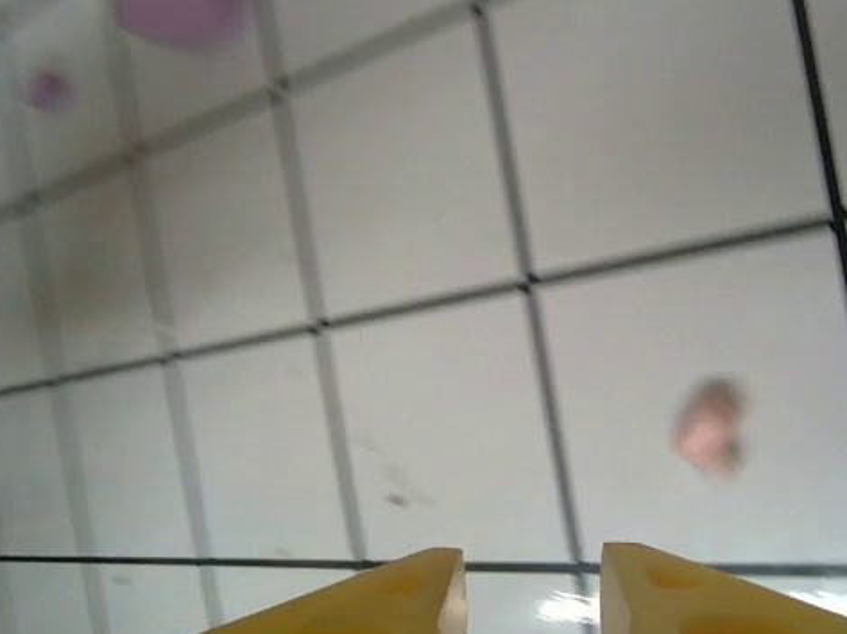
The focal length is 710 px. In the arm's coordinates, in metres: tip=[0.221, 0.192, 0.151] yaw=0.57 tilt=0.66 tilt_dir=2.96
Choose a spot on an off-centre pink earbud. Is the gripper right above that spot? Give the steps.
Off-centre pink earbud: pixel (711, 425)
Spot straight below the gripper: (755, 417)
Gap right in the image ≈ -0.013 m
Gap up in the image ≈ -0.004 m
Image right, in the arm's axes = (cos(yaw), sin(yaw)) = (cos(0.57), sin(0.57)) = (0.842, 0.540)
Image up, in the arm's axes = (-sin(yaw), cos(yaw)) = (-0.540, 0.842)
Move = gap right · image right + gap up · image up = -0.013 · (0.842, 0.540) + (-0.004) · (-0.540, 0.842) = (-0.009, -0.010) m
New position = tip + move = (0.221, 0.192) + (-0.009, -0.010) = (0.212, 0.182) m
Length of the move = √((-0.009)² + (-0.010)²) = 0.013 m
Lined up (within 0.02 m)? 0.013 < 0.02, so yes
